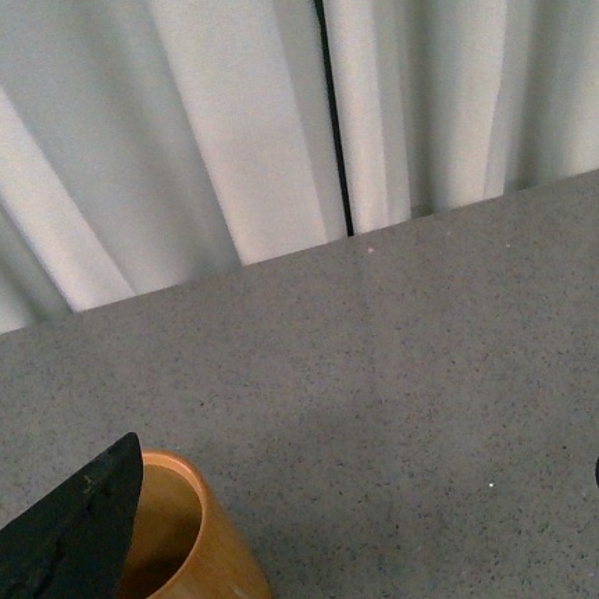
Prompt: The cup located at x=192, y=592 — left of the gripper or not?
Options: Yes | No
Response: Yes

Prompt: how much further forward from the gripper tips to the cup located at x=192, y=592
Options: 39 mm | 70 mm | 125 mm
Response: 70 mm

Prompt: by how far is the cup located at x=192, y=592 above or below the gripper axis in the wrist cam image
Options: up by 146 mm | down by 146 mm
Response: down by 146 mm

